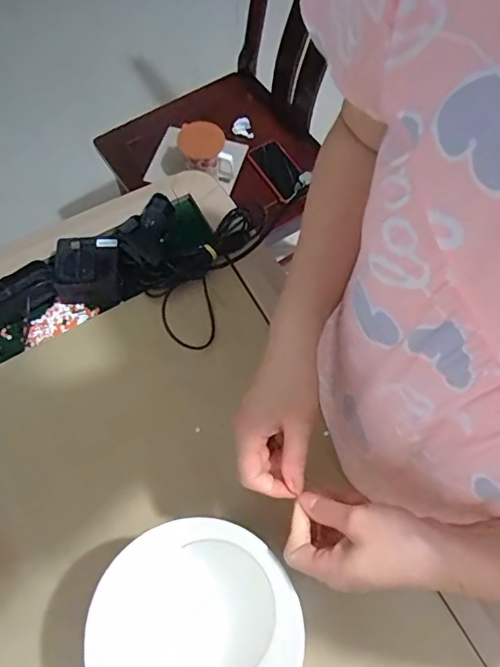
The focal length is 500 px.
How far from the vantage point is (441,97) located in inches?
9.50

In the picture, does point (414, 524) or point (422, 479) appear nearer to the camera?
point (414, 524)

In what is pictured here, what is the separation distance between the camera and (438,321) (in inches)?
11.19

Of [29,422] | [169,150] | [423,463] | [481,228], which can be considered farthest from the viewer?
[169,150]

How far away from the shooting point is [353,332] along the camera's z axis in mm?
377

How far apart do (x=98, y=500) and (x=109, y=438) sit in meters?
0.068

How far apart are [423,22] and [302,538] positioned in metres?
0.329

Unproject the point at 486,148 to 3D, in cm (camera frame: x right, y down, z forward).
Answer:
(10.8, -8.5, 22.7)

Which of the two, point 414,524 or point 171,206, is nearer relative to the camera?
point 414,524

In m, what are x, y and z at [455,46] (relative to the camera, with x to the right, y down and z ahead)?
(0.093, -0.129, 0.224)

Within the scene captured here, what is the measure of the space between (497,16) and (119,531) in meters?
0.528

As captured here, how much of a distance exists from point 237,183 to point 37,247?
57.1 cm

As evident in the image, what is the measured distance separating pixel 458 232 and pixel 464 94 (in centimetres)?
6.3

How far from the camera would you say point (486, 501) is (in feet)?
1.034

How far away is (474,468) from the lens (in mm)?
309

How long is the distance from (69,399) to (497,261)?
0.482 metres

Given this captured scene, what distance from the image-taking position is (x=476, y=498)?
32.1 centimetres

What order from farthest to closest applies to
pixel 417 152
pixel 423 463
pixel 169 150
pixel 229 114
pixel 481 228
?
pixel 229 114 → pixel 169 150 → pixel 423 463 → pixel 417 152 → pixel 481 228

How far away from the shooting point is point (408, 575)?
1.025 ft

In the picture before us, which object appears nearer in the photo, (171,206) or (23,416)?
(23,416)

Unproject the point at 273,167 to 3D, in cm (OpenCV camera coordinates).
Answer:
(5.3, -38.1, 114.3)

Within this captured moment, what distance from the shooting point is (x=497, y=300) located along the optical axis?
0.250 m

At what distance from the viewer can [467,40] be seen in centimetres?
21.8
